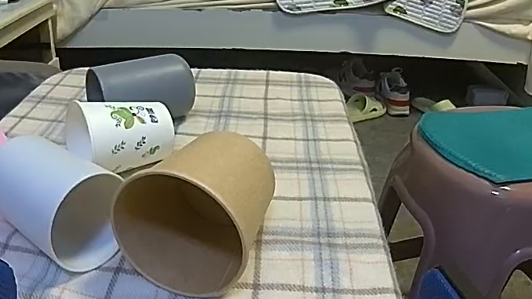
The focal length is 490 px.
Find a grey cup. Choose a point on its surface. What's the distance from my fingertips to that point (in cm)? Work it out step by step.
Where the fingertips would meet: at (223, 256), depth ≈ 12.9 cm
Grey cup: at (142, 82), depth ≈ 47.5 cm
Forward = object depth - fingertip depth = 47.5 - 12.9 = 34.6 cm
Right of the fingertips ≈ -7.7 cm
Down from the fingertips ≈ -7.6 cm
Straight-line distance = √(forward² + right² + down²) = √(34.6² + (-7.7)² + (-7.6)²) = 36.3 cm
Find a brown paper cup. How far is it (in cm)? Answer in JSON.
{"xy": [193, 216], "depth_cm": 35.7}
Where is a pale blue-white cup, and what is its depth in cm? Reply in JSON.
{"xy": [52, 204], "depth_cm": 27.9}
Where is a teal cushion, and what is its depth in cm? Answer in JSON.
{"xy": [511, 176], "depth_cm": 48.1}
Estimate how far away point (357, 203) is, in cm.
37.7
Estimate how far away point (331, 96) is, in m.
0.57
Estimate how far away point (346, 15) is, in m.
1.49
